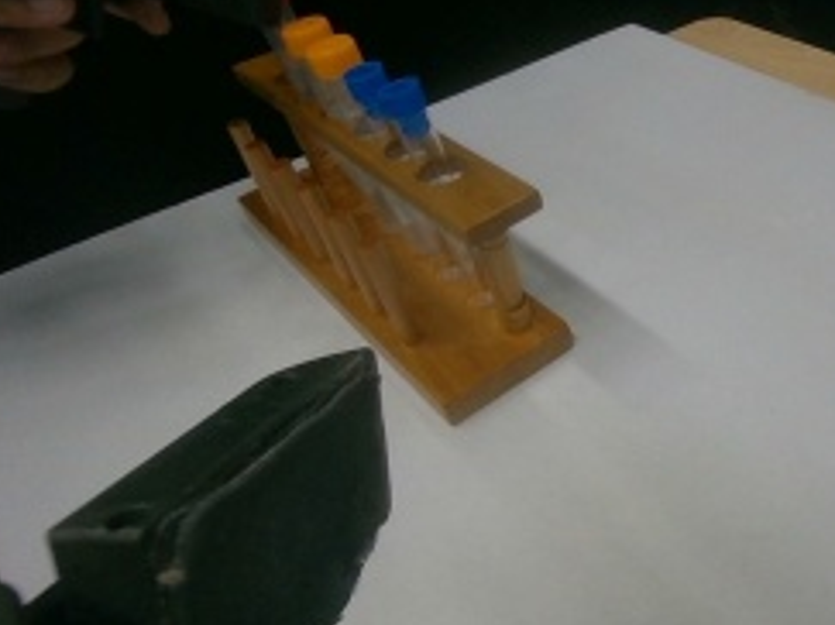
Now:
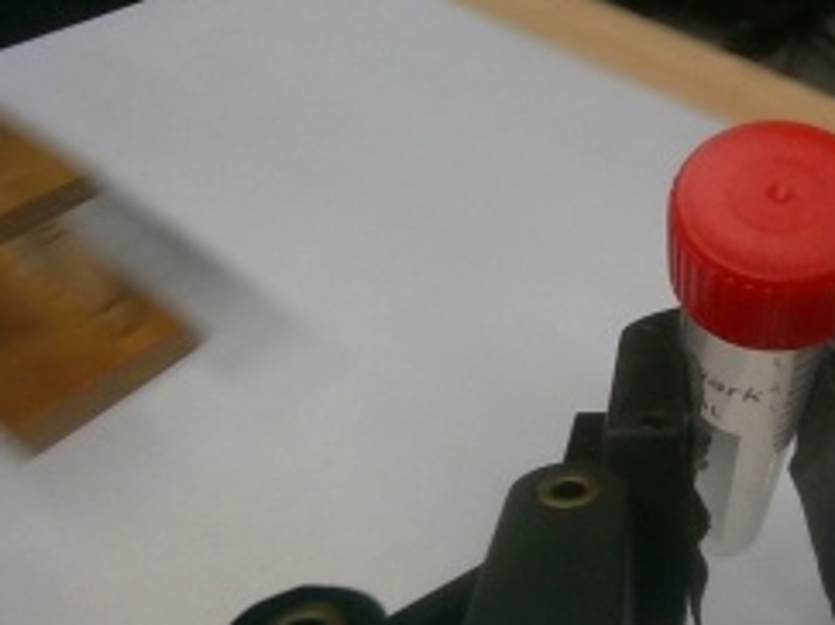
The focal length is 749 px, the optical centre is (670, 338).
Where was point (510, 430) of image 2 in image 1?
out of view
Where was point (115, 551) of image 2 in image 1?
[523, 507]
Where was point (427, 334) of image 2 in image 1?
[766, 351]
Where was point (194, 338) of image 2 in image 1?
[572, 338]
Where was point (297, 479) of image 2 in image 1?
[665, 464]
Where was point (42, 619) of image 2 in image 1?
[474, 554]
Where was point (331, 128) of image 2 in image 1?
[661, 176]
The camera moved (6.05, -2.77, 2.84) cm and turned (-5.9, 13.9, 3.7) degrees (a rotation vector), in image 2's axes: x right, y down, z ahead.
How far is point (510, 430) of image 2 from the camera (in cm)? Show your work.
Match in image 1: out of view, so can't triangulate
Estimated depth ≈ 28.1 cm
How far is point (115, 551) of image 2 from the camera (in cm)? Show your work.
Match in image 1: (523, 507)
Lens distortion: small
With the camera's turn undone = (523, 507) rotated by (5.9, -13.9, -3.7) degrees = (336, 453)
Parallax in x = 336 − 115 = 221 px
Pixels from centre = 336 − 670 = -334 px
Depth = (focal length × move right − pixels from centre × move ahead) / parallax = (749 × 6.05 − (-334) × 2.84) / 221 = (4531.45 − (-948.56)) / 221 = 5480.01 / 221 = 24.8 cm
